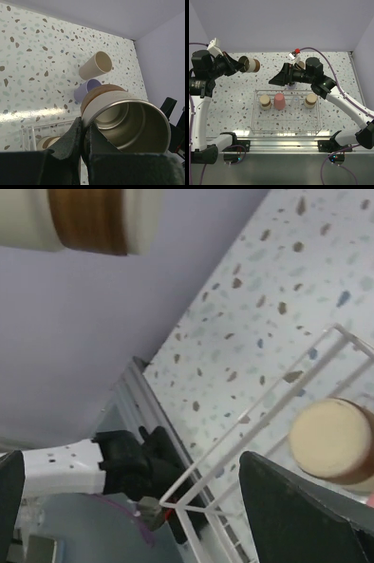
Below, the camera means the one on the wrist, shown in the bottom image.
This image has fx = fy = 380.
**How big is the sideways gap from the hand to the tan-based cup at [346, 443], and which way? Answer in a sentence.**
It's 16.2 cm right.

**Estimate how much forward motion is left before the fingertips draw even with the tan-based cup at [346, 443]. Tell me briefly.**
Looks like 8.3 cm.

